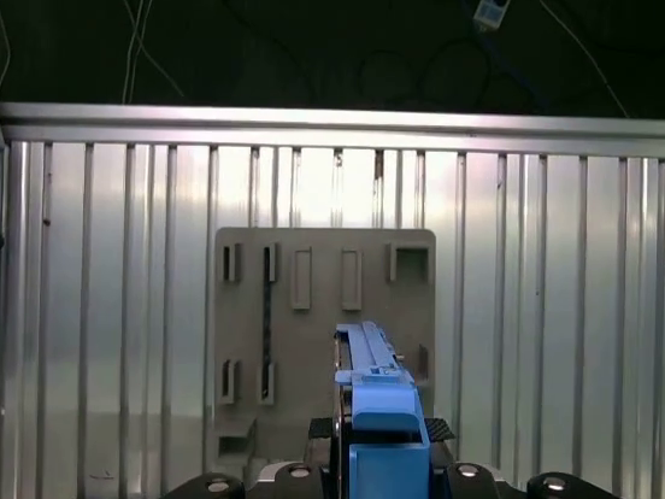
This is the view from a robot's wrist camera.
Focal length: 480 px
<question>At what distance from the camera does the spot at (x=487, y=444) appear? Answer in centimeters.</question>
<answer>Approx. 45.4 cm.</answer>
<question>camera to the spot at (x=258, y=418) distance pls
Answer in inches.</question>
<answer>Approx. 17.6 in.</answer>
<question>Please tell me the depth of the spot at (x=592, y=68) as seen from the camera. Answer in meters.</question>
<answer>Approx. 1.285 m.</answer>
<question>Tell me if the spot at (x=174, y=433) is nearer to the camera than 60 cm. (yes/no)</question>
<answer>Yes.</answer>
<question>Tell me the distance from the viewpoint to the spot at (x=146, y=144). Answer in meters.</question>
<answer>Approx. 0.468 m.</answer>
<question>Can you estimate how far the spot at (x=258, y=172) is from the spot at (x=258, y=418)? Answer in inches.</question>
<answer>Approx. 9.2 in.</answer>
